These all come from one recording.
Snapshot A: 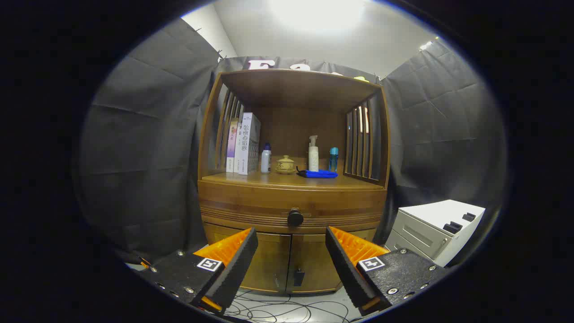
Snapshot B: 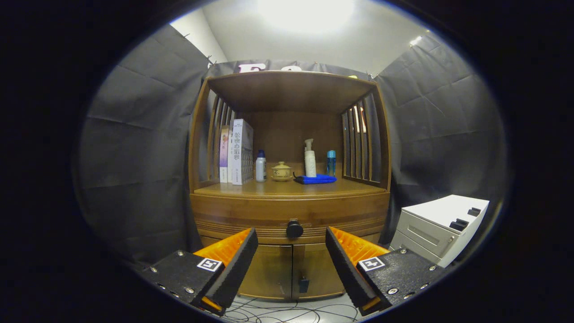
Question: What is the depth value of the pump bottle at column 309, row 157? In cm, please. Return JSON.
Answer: {"result_cm": 59.7}

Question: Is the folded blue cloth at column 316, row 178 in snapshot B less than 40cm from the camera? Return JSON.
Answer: {"result": false}

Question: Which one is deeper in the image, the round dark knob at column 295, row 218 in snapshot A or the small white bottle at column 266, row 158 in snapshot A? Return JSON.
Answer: {"result": "small white bottle"}

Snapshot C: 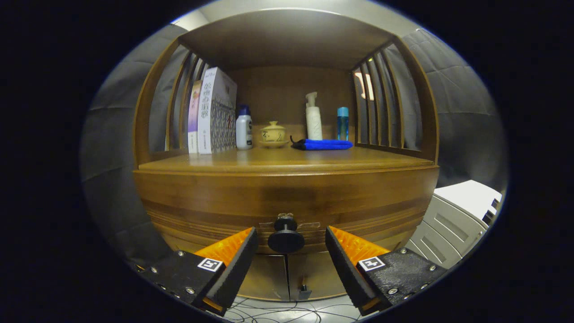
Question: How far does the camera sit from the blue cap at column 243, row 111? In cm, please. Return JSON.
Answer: {"result_cm": 34.7}

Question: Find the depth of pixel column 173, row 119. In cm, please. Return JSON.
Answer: {"result_cm": 23.9}

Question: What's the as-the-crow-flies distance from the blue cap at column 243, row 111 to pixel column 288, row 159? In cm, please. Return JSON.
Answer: {"result_cm": 24.3}

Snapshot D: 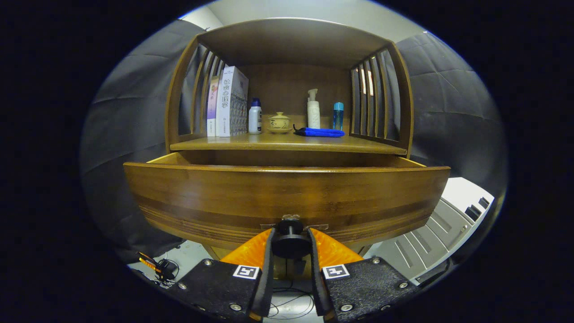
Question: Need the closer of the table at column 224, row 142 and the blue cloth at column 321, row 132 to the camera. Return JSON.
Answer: {"result": "table"}

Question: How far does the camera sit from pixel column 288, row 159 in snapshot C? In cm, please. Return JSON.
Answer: {"result_cm": 20.6}

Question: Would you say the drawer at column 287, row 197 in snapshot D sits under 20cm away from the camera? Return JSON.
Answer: {"result": true}

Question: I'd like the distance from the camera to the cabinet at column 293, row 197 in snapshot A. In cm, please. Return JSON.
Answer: {"result_cm": 35.2}

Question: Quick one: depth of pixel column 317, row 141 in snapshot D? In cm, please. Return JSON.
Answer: {"result_cm": 29.4}

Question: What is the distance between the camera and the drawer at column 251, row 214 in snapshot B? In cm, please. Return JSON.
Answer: {"result_cm": 31.9}

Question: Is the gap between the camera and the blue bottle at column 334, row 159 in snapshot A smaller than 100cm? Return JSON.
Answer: {"result": true}

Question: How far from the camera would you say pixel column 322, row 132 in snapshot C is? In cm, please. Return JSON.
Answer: {"result_cm": 49.5}

